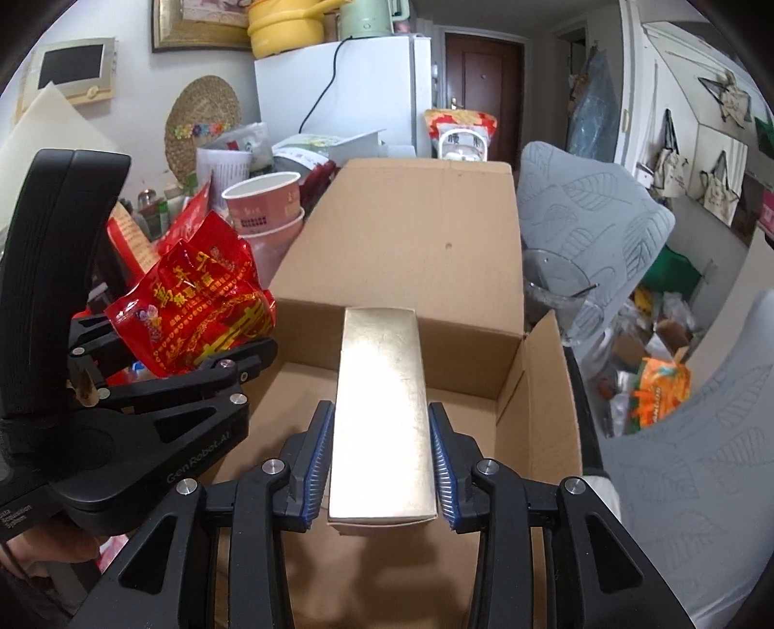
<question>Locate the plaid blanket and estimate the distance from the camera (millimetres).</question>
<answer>I can't answer that: there isn't a plaid blanket in the photo.</answer>
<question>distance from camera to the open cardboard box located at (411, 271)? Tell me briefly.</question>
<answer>251 mm or so.</answer>
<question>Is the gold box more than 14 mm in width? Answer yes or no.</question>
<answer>Yes</answer>
